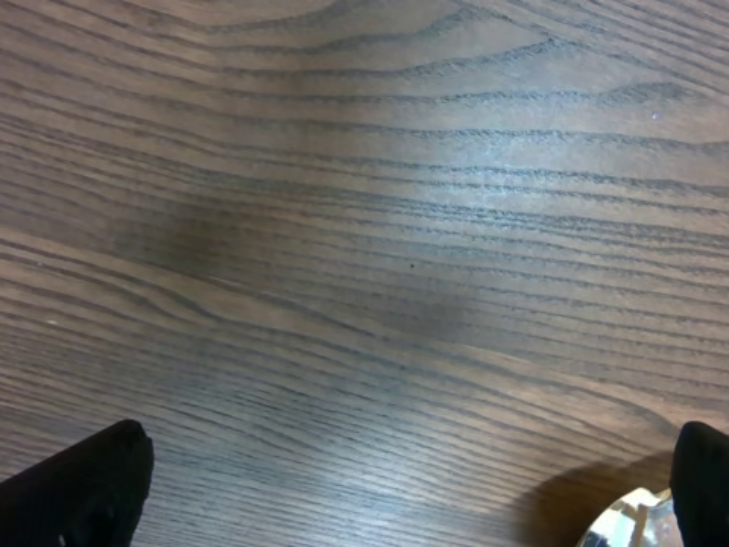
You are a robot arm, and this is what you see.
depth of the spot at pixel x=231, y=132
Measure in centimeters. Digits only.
18.2
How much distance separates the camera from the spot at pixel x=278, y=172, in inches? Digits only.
7.3
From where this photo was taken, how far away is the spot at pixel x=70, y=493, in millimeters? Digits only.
73
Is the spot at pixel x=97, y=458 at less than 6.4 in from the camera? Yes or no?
yes
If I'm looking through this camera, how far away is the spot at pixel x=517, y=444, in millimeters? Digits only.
205
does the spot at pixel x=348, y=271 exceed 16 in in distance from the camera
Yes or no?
no
